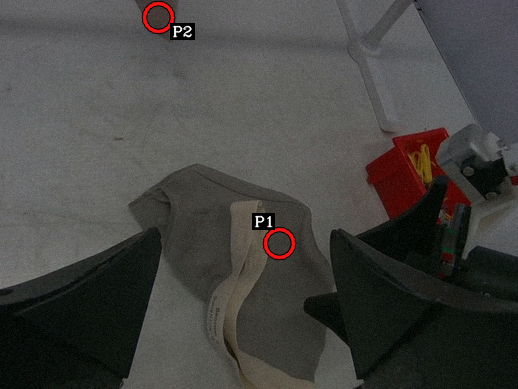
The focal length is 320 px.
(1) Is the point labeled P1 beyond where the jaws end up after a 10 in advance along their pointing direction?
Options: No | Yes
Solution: No
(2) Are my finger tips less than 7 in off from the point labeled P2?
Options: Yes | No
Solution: No
